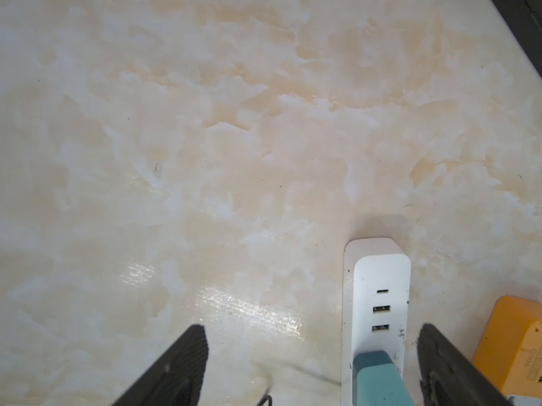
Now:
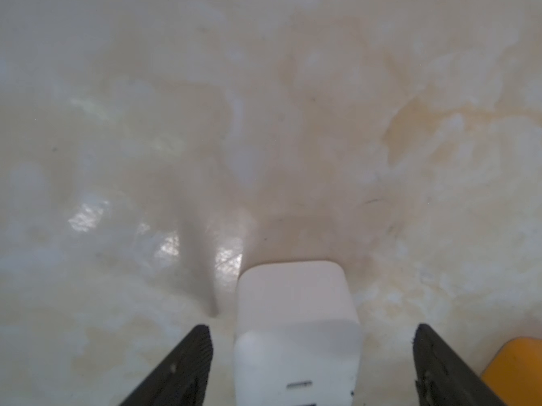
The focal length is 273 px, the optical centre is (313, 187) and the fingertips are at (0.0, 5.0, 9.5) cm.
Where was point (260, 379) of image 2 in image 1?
[365, 286]
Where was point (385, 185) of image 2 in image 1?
[413, 197]
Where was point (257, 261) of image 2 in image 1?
[354, 238]
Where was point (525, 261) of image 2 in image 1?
[495, 240]
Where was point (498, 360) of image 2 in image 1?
[494, 311]
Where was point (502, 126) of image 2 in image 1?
[465, 167]
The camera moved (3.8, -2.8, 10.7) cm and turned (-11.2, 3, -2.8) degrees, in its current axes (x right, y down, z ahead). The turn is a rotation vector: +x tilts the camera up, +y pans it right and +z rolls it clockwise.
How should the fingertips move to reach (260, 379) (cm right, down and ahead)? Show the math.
Match in image 1: (365, 286)
Lens distortion: small
Corrected for the turn = (365, 286) rotated by (11.2, -3, 2.8) degrees = (345, 230)
Disparity in y = 230 − 379 = -149 px
Pixels from centre = 230 − 187 = 43 px
Depth = (focal length × move down − pixels from centre × move ahead) ÷ disparity = (273 × (-2.8) − 43 × 10.7) ÷ (-149) = (-764.4 − 460.1) ÷ (-149) = -1224.5 ÷ (-149) = 8.2 cm
Right of the camera ≈ -1.6 cm
Down from the camera ≈ 5.4 cm
From the fingertips = (right, down, depth) − fingertips = (-1.6, 5.4, 8.2) − (0.0, 5.0, 9.5) = (-1.6, 0.4, -1.3) cm
Is that point where the fingertips would close? yes
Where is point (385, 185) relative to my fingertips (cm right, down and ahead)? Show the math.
Match in image 1: (413, 197)
Lens distortion: small
Corrected for the turn = (413, 197) rotated by (11.2, -3, 2.8) degrees = (399, 148)
Disparity in y = 148 − 185 = -37 px
Pixels from centre = 148 − 187 = -39 px
Depth = (focal length × move down − pixels from centre × move ahead) ÷ disparity = (273 × (-2.8) − (-39) × 10.7) ÷ (-37) = (-764.4 − (-417.3)) ÷ (-37) = -347.1 ÷ (-37) = 9.4 cm
Right of the camera = (x − centre x) × depth ÷ focal length = (385 − 313) × 9.4 ÷ 273 = 2.5 cm
Down from the camera = (y − centre y) × depth ÷ focal length = (185 − 187) × 9.4 ÷ 273 = -0.1 cm
From the fingertips = (right, down, depth) − fingertips = (2.5, -0.1, 9.4) − (0.0, 5.0, 9.5) = (2.5, -5.1, -0.1) cm
Is that point where the fingertips would close? no
